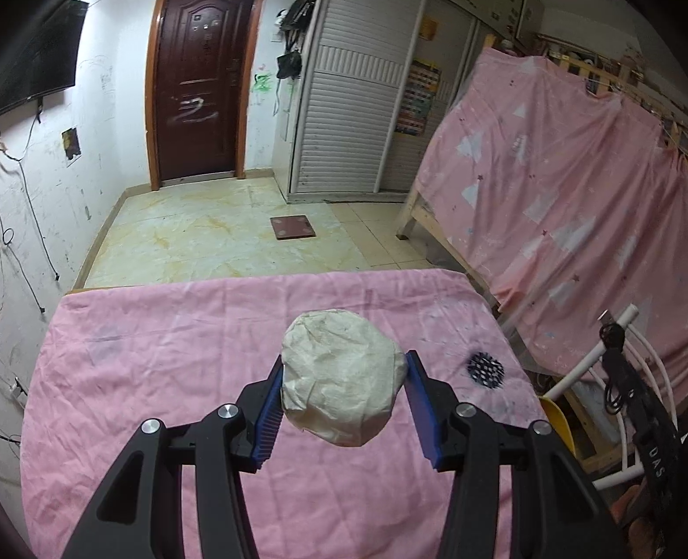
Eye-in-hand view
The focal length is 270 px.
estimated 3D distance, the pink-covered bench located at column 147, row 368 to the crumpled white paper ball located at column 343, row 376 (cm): 21.2
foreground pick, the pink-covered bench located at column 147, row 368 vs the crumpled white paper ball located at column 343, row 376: crumpled white paper ball
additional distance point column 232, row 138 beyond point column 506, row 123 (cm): 98.7
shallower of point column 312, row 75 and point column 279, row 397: point column 279, row 397
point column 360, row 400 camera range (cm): 8.4
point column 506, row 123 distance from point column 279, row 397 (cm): 157.5
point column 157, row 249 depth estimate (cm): 139.0
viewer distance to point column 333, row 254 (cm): 163.3
